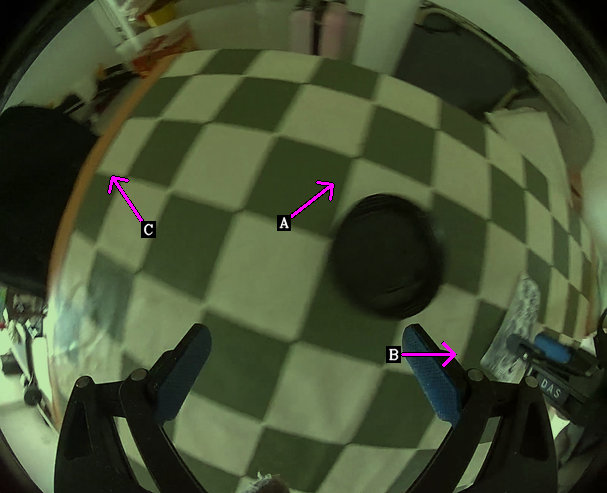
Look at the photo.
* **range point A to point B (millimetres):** 185
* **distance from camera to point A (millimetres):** 183
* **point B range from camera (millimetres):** 165
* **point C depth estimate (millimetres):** 181
